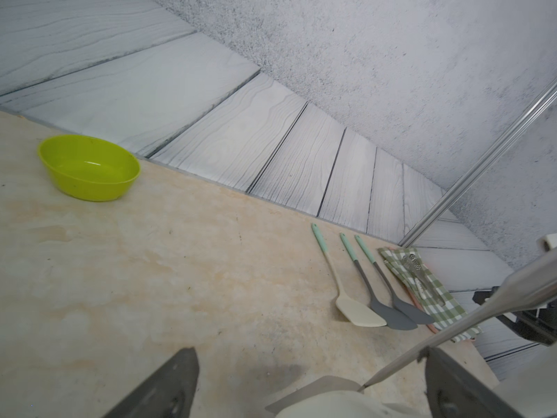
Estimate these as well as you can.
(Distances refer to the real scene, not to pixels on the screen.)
how far is it the point at (416, 162) to the point at (64, 218)
Tell me briefly.
Roughly 0.828 metres.
Pick the farther one: the point at (416, 162) or the point at (366, 35). Tell me briefly.
The point at (416, 162), by depth.
What's the distance to the point at (503, 55) from the camera position? Answer in a sentence.
The depth is 0.559 metres.
Between the point at (160, 169) and the point at (64, 218), what's closest to the camera? Answer in a sentence.
The point at (64, 218) is closer.
I need the actual distance from the point at (472, 231) to the point at (160, 169), not the on-screen one. Tell me briefly.
Estimated: 0.926 metres.
Report the depth difference of the point at (472, 231) with respect to the point at (474, 23). Answer in a sentence.
I'd say 0.210 metres.
For the log: distance between the point at (366, 35) and the point at (474, 23)? Tell me briefly.
Best guess: 0.266 metres.
